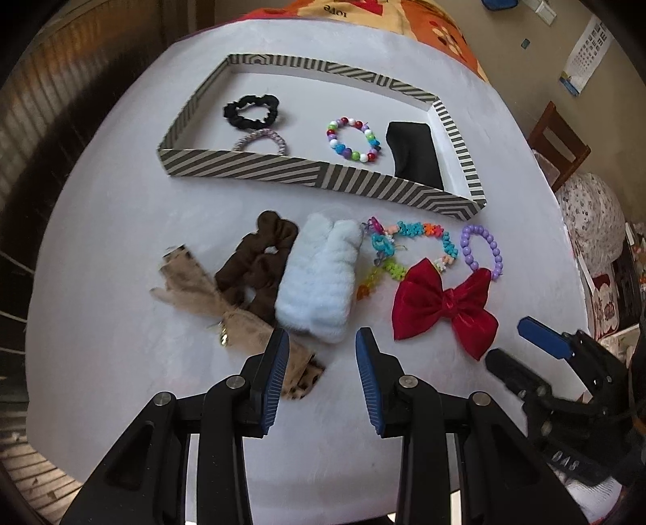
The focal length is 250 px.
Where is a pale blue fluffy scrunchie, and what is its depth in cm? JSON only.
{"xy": [319, 278], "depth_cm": 14.9}
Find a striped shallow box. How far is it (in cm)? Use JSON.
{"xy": [258, 169], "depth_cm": 19.2}
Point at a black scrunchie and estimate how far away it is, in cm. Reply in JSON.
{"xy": [251, 111], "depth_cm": 23.9}
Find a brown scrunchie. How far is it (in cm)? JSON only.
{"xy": [258, 262], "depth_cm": 16.2}
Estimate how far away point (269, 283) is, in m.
0.167
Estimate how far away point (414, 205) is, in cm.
23.3
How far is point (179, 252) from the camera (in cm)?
16.3
